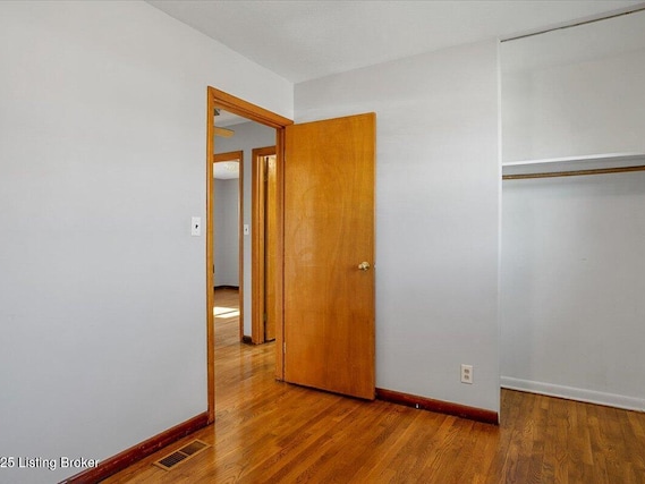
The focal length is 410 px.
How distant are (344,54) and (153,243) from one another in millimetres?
1777

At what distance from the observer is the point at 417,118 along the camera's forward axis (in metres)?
2.84

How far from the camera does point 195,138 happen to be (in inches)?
99.0

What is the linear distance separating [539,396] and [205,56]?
325cm

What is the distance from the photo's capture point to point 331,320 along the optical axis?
3.09 m

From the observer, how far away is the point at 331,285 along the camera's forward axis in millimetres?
3089

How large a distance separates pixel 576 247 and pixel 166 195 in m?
2.73

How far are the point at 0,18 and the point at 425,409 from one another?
303 centimetres

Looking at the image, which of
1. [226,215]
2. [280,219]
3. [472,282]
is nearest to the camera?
[472,282]

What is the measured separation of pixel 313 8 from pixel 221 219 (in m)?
7.68

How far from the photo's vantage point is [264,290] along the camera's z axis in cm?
451

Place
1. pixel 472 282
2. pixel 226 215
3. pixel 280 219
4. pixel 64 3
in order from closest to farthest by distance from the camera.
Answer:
pixel 64 3
pixel 472 282
pixel 280 219
pixel 226 215

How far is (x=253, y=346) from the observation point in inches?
175

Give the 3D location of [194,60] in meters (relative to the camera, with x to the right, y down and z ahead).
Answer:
(-0.76, -1.08, 2.50)

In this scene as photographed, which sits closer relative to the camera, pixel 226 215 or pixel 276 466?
pixel 276 466

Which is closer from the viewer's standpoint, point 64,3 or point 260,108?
point 64,3

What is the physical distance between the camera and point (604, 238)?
9.13 ft

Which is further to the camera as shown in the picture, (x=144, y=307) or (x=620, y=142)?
(x=620, y=142)

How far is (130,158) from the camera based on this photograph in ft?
7.10

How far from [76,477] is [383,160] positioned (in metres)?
2.51

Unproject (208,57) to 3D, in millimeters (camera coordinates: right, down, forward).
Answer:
(-709, -1147, 2592)

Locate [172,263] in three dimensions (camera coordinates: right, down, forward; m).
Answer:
(-0.85, 0.12, 2.37)

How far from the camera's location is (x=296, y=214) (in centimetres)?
326
